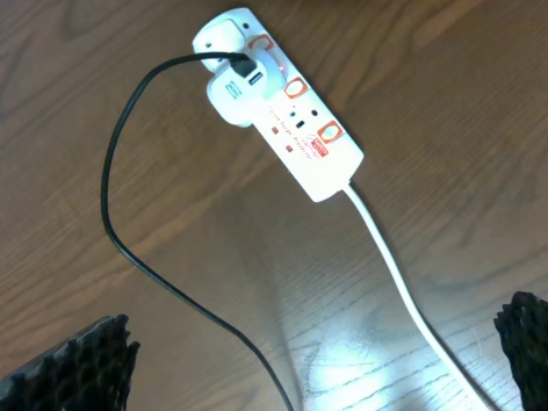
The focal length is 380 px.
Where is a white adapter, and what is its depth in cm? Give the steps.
Location: (267, 98)
Edges: (205, 26), (339, 191)
Size in the image = sqrt((339 - 205)**2 + (191 - 26)**2) = 213 px
Physical size ~ 20.4 cm
Distance from the camera = focal length * physical size / size in the image = 380 * 20.4 / 213 = 36.4 cm
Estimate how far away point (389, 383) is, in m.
0.38
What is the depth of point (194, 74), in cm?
39.4
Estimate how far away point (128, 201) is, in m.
0.41
